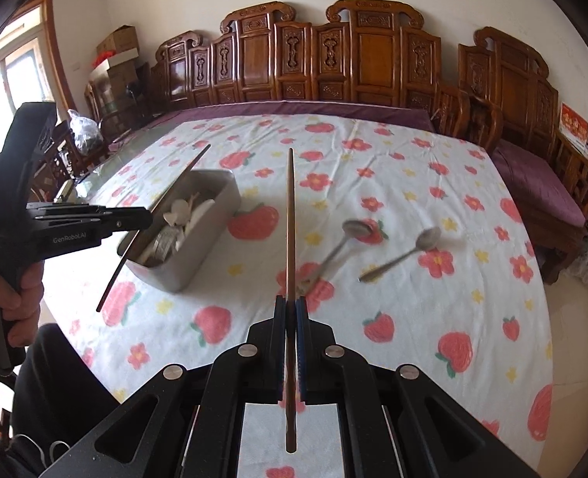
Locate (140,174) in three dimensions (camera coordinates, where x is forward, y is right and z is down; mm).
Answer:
(555, -431, -184)

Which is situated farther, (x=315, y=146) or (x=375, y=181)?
(x=315, y=146)

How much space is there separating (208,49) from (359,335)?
5.977 feet

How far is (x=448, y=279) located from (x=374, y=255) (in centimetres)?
10.7

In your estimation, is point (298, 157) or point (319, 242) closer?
point (319, 242)

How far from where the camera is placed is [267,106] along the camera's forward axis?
116.1 cm

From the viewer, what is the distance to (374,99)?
106.4 centimetres

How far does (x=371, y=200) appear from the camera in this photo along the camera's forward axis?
37.3cm

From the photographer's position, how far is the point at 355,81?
3.420 feet

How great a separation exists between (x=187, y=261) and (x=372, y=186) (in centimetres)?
32.1

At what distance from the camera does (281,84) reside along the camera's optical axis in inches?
47.13

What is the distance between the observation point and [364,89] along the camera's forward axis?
105.0 centimetres

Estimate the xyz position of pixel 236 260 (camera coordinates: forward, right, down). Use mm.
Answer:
(315, -77, 29)

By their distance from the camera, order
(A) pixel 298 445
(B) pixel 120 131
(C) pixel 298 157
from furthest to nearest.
(B) pixel 120 131
(C) pixel 298 157
(A) pixel 298 445

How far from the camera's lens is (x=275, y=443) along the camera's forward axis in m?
0.161

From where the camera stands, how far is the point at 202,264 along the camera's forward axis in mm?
316

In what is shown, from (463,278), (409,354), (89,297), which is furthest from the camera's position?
(89,297)

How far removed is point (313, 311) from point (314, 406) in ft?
0.340

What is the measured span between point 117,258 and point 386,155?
575mm

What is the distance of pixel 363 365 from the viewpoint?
2.76 inches

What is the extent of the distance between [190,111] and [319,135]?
132.0 centimetres

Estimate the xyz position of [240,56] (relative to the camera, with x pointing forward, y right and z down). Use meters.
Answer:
(1.161, -0.333, -1.159)

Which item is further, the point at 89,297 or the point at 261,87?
the point at 261,87
